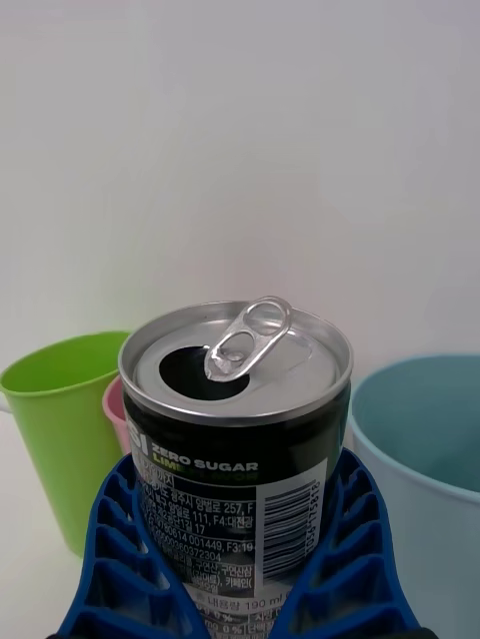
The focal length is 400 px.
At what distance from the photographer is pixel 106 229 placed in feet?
1.546

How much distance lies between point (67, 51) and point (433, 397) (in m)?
0.500

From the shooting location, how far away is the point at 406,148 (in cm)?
30.0

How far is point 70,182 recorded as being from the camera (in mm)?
472

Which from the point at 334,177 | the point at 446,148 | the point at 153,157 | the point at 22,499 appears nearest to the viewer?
the point at 446,148

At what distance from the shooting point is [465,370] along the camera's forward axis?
311 millimetres

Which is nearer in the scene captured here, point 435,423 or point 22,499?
point 435,423

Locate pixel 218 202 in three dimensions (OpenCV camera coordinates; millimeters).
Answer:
(-17, -120, 390)

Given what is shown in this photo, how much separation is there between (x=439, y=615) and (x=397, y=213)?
0.907 feet

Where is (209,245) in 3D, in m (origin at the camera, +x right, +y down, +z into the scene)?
(-0.028, -0.081, 0.412)

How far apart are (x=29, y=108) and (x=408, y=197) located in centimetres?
44.1

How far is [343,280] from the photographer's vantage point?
0.359 metres

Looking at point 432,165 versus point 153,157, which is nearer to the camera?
point 432,165

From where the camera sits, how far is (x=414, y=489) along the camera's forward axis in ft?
0.668

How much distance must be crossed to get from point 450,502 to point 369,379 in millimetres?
121

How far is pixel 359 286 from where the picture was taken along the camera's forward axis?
35.3 centimetres

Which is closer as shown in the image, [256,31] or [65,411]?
[256,31]

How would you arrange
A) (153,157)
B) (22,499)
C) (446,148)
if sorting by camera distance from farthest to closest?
(22,499) > (153,157) > (446,148)

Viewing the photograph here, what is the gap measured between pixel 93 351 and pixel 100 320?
1.89 inches

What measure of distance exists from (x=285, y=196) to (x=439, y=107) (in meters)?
0.134

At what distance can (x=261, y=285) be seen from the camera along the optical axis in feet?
1.311

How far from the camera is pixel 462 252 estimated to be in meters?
0.305

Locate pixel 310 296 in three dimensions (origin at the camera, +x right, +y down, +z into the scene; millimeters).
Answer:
(72, -26, 379)
